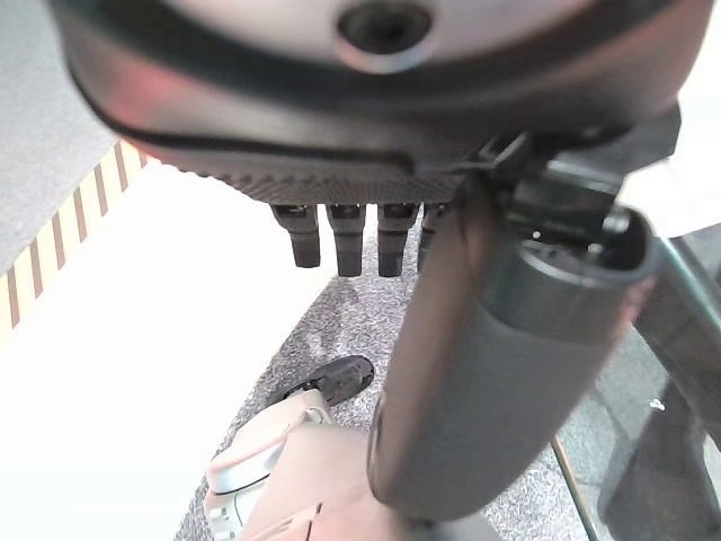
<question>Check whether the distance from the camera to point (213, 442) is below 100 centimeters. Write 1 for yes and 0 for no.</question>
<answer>1</answer>
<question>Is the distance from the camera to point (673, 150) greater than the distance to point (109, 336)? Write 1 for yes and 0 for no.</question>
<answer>0</answer>
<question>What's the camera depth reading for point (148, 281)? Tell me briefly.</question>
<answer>Point (148, 281) sits 63.4 centimeters from the camera.</answer>
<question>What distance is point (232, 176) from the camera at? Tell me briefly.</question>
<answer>Measured from the camera, point (232, 176) is 6.6 centimeters away.</answer>
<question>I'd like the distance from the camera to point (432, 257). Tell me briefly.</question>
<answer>From the lens, point (432, 257) is about 7.8 centimeters away.</answer>
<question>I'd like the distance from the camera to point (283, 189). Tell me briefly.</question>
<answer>From the lens, point (283, 189) is about 7.5 centimeters away.</answer>
